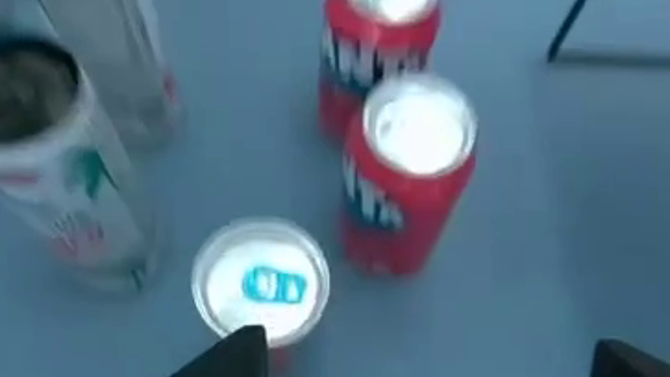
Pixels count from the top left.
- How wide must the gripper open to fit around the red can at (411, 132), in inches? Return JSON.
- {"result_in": 2.4}
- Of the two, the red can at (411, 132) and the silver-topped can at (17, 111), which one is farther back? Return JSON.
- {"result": "red can"}
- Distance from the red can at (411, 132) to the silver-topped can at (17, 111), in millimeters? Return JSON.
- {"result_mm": 165}
